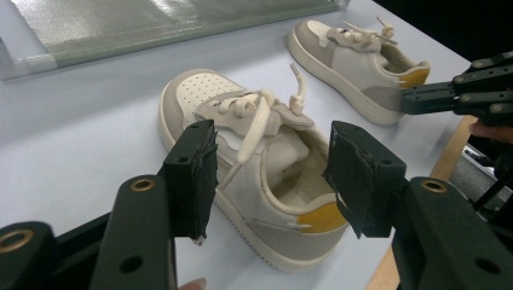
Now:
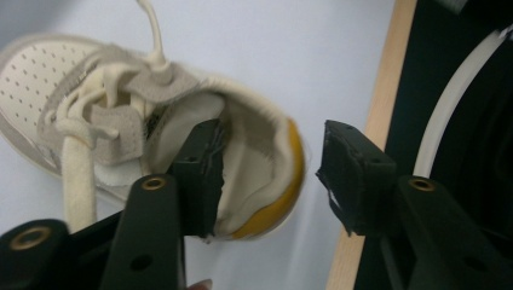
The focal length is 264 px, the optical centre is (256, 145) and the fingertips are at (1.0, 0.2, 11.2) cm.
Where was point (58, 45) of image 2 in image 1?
[225, 80]
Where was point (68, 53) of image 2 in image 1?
[229, 85]
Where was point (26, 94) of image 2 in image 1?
[196, 91]
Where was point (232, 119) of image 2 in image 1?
[302, 173]
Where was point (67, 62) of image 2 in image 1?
[228, 88]
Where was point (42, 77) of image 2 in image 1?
[211, 88]
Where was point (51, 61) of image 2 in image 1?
[219, 84]
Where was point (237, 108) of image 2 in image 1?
[314, 163]
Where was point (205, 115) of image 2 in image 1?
[294, 153]
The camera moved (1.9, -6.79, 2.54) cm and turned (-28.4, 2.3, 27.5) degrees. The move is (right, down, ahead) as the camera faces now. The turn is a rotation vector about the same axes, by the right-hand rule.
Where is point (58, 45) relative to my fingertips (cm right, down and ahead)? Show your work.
In image 1: (225, 80)
Lens distortion: small
With the camera's turn undone = (225, 80) rotated by (28.4, -2.3, -27.5) degrees = (133, -54)
Parallax in y = -54 − 45 = -99 px
Pixels from centre = -54 − 145 = -199 px
Depth = (focal length × move down − pixels from centre × move ahead) / parallax = (264 × (-6.79) − (-199) × 2.54) / (-99) = (-1792.56 − (-505.46)) / (-99) = -1287.1 / (-99) = 13.0 cm
Right of the camera ≈ -9.9 cm
Down from the camera ≈ -5.0 cm
From the fingertips = (right, down, depth) − fingertips = (-9.9, -5.0, 13.0) − (1.0, 0.2, 11.2) = (-10.9, -5.2, 1.8) cm
Between the fingers? no
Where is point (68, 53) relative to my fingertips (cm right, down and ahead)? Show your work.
In image 1: (229, 85)
Lens distortion: small
With the camera's turn undone = (229, 85) rotated by (28.4, -2.3, -27.5) degrees = (141, -49)
Parallax in y = -49 − 53 = -102 px
Pixels from centre = -49 − 145 = -194 px
Depth = (focal length × move down − pixels from centre × move ahead) / parallax = (264 × (-6.79) − (-194) × 2.54) / (-102) = (-1792.56 − (-492.76)) / (-102) = -1299.8 / (-102) = 12.7 cm
Right of the camera ≈ -9.2 cm
Down from the camera ≈ -4.5 cm
From the fingertips = (right, down, depth) − fingertips = (-9.2, -4.5, 12.7) − (1.0, 0.2, 11.2) = (-10.2, -4.7, 1.5) cm
Between the fingers? no
